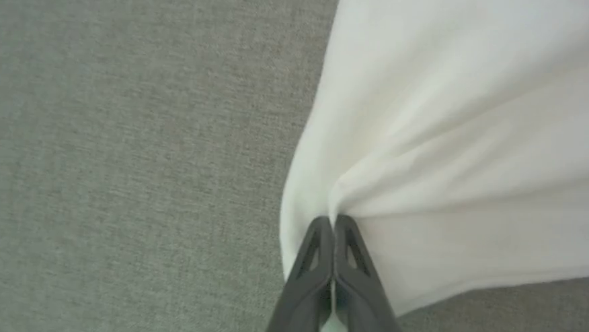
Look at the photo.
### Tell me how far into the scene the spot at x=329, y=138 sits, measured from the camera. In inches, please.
4.5

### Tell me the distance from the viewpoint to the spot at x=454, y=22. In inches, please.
4.3

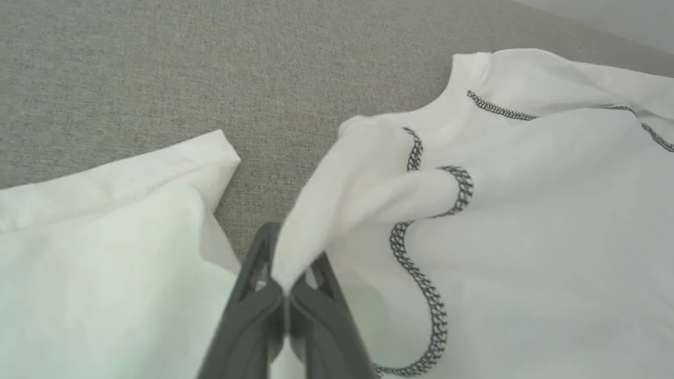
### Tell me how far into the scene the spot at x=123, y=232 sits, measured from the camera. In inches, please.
5.8

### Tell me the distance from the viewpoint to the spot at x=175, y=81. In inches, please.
8.0

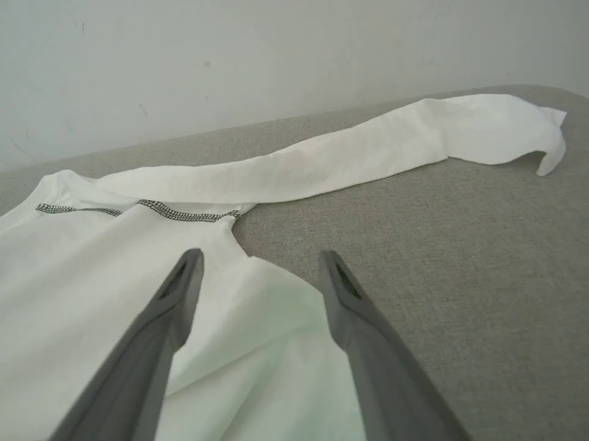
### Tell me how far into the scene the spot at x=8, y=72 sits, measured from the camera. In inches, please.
15.8

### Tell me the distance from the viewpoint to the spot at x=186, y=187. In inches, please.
9.6

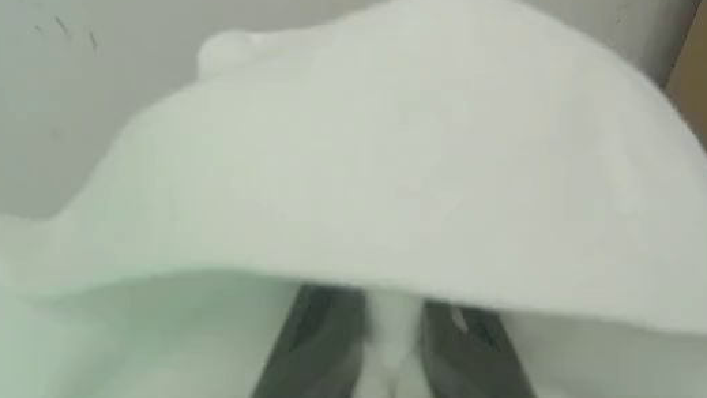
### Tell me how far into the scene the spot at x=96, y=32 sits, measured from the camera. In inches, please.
17.5

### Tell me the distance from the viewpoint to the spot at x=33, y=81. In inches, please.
17.4

